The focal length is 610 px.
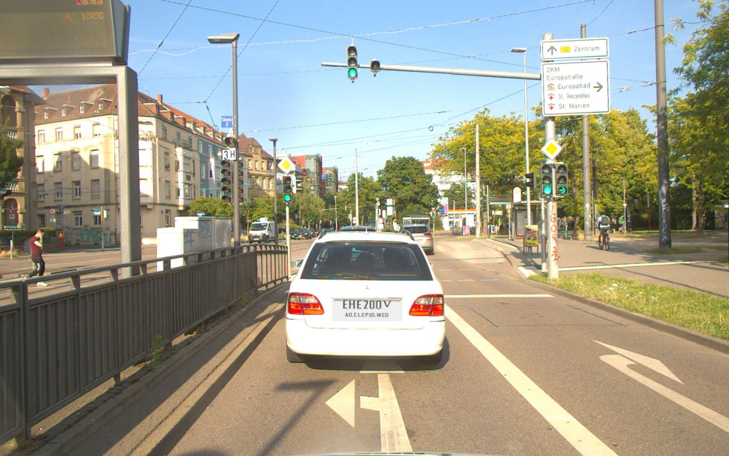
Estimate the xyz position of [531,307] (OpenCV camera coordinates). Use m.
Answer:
(3.10, 1.53, 11.76)

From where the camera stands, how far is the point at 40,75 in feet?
18.5

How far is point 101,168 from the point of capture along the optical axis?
233ft

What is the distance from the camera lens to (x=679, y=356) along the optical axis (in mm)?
7517

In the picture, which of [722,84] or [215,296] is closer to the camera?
[215,296]

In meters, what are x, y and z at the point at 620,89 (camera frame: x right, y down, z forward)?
(11.40, -5.83, 27.93)

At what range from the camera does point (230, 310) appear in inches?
385

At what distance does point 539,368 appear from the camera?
6.91m

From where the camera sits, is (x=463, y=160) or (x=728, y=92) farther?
(x=463, y=160)

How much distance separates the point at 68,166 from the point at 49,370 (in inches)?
3058

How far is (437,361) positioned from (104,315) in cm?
322

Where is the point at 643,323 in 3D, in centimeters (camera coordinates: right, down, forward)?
(446, 154, 1002)

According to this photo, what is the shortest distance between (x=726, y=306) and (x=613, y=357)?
12.8 feet

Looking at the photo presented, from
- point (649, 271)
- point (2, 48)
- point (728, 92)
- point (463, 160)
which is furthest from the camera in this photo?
point (463, 160)

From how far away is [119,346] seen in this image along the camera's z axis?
16.7ft

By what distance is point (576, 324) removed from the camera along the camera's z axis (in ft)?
32.2

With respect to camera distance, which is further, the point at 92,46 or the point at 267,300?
the point at 267,300

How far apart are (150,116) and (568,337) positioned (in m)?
72.0

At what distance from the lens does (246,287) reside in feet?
35.8

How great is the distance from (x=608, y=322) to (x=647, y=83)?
813 inches

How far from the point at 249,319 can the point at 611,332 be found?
18.0ft

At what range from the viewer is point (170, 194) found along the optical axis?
76.6 metres

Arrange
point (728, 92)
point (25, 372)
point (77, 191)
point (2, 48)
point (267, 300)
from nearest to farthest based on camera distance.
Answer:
point (25, 372) → point (2, 48) → point (267, 300) → point (728, 92) → point (77, 191)
